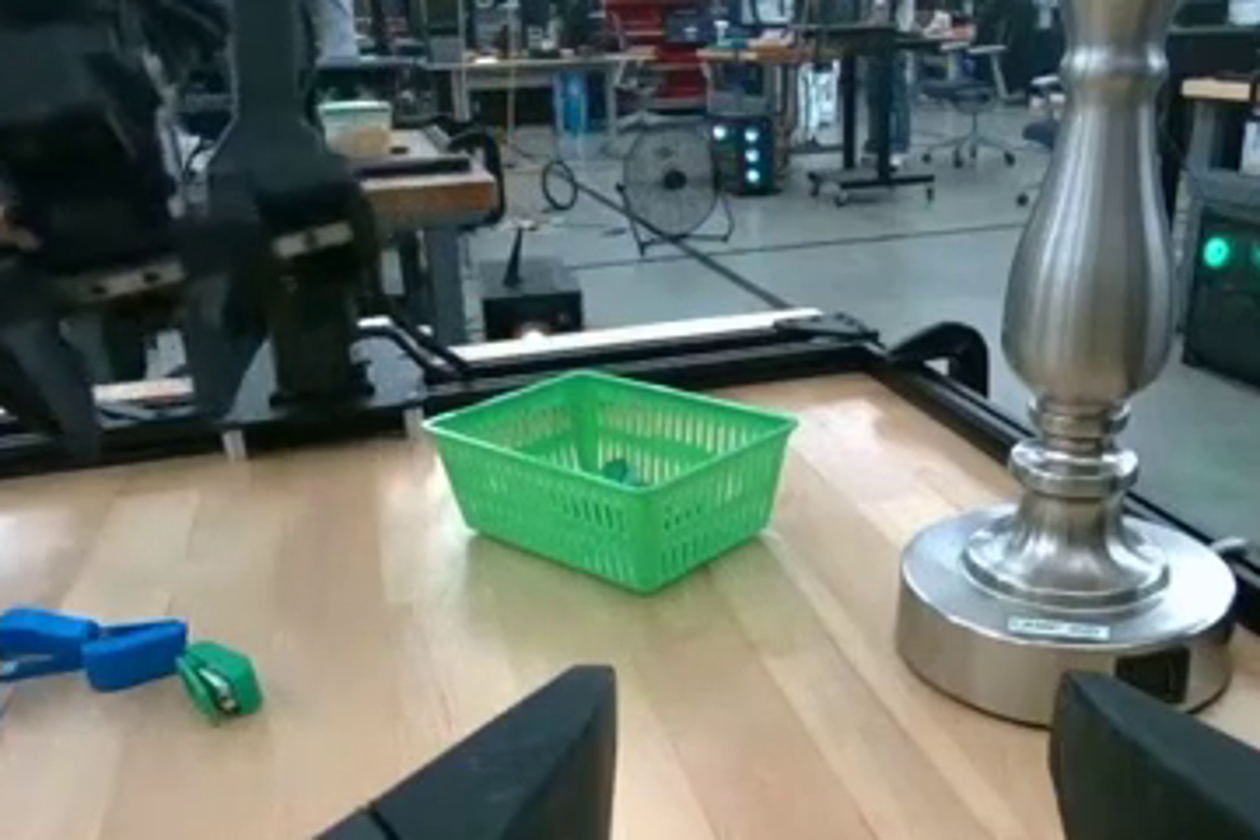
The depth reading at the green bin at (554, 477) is 503 millimetres.
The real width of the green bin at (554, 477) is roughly 161 millimetres.
